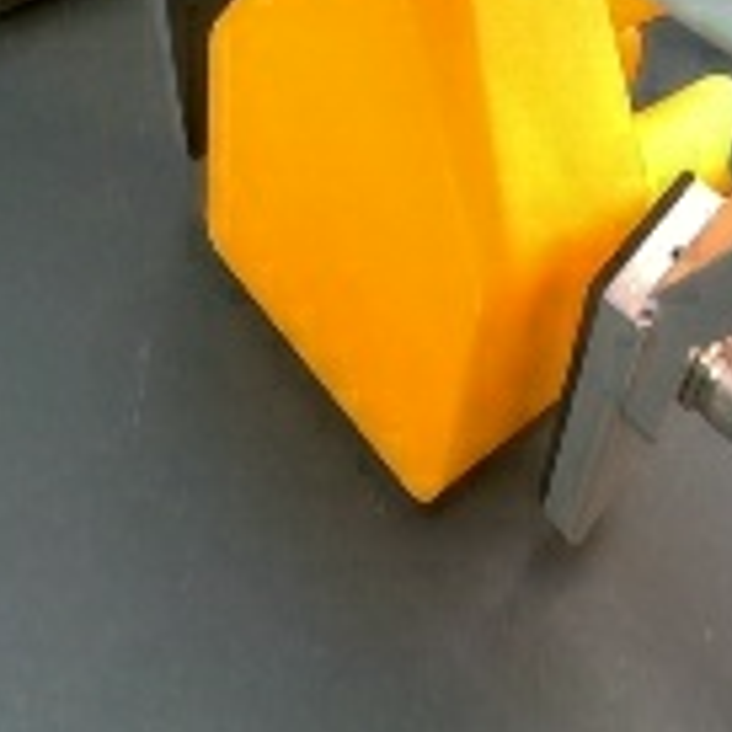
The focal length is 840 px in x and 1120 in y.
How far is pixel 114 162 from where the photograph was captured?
0.583ft

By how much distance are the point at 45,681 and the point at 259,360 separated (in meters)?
0.056

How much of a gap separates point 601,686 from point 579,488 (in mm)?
22

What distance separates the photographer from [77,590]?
4.84 inches

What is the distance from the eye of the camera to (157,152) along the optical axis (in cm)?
18.1

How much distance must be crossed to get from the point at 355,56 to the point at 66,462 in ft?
0.222

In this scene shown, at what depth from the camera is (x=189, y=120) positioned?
0.159 meters

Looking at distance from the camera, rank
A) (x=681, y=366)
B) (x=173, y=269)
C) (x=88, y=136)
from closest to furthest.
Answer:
(x=681, y=366) → (x=173, y=269) → (x=88, y=136)

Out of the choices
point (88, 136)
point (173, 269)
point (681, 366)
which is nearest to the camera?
point (681, 366)

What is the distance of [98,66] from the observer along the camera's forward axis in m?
0.196

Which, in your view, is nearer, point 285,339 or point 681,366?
point 681,366

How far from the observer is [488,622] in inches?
4.96

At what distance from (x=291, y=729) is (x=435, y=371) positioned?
4.3cm

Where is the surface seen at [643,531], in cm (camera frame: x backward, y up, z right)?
(-13.7, -2.1, 4.6)

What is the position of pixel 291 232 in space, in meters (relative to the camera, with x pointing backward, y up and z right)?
(-0.138, 0.016, -0.012)

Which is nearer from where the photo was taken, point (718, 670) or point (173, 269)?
point (718, 670)

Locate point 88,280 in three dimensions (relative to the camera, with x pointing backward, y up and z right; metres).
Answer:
(-0.158, 0.012, -0.053)

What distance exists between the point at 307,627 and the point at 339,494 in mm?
20

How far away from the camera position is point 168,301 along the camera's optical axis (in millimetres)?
157

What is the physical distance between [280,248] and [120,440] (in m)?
0.036

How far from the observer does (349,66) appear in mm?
116

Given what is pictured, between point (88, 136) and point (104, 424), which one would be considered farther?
point (88, 136)

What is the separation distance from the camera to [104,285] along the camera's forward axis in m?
0.158
